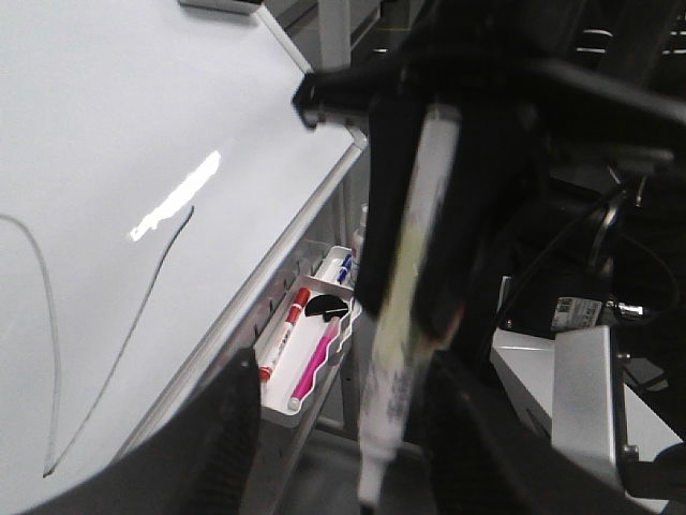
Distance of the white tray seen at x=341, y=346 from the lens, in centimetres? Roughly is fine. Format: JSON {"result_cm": 66}
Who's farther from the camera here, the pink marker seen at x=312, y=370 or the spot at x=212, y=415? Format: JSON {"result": "pink marker seen at x=312, y=370"}
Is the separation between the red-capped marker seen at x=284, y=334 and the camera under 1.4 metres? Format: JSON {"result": true}
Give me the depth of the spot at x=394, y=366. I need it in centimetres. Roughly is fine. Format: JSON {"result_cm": 17}
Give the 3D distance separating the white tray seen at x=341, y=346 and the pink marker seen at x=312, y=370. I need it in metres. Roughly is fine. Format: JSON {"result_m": 0.07}
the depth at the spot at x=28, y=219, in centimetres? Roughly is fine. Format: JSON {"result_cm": 36}
